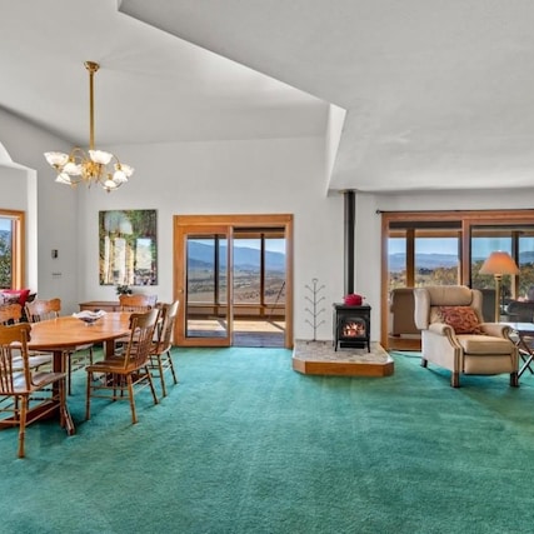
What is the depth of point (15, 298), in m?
4.479
